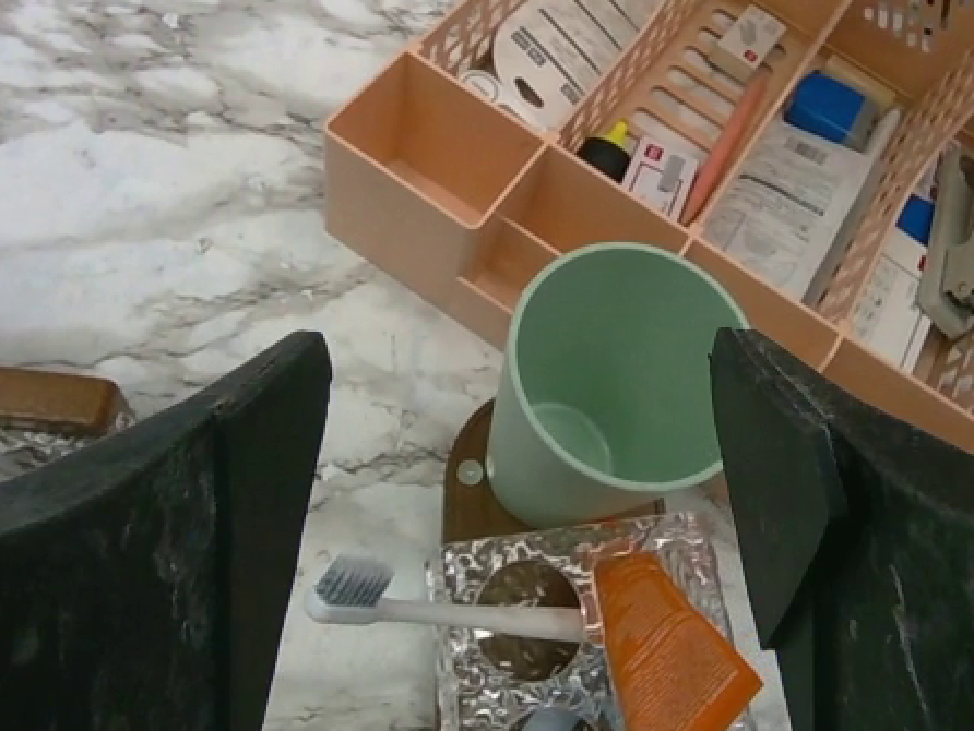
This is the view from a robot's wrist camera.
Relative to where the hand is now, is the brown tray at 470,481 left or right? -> left
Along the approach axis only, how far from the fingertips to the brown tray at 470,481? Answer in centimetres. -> 7.7 centimetres
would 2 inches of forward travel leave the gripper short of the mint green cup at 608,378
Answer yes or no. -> yes
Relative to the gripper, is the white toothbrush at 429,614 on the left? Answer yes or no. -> yes
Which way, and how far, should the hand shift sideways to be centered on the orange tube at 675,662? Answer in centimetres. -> right: 4.1 centimetres
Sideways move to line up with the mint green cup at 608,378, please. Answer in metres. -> right: 0.030 metres
